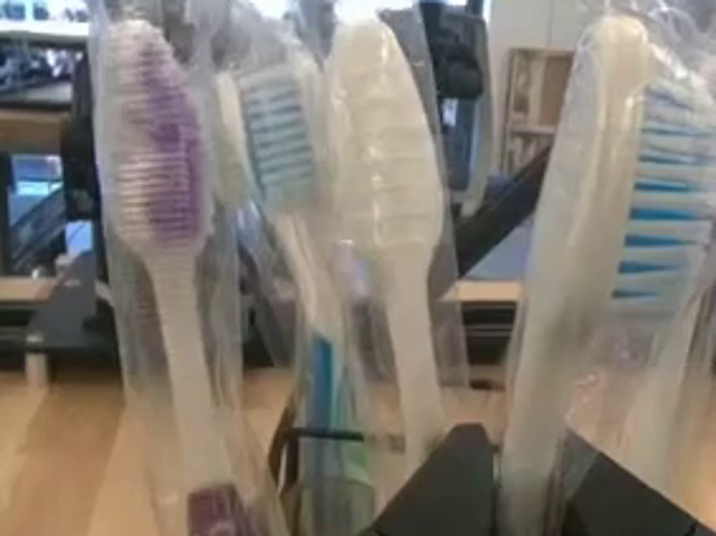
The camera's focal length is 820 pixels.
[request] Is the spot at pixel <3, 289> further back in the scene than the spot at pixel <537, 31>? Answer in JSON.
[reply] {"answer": false}
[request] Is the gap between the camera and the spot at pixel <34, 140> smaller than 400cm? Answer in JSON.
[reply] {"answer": true}
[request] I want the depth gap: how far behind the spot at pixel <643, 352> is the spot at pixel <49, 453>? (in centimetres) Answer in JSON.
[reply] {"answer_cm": 31}
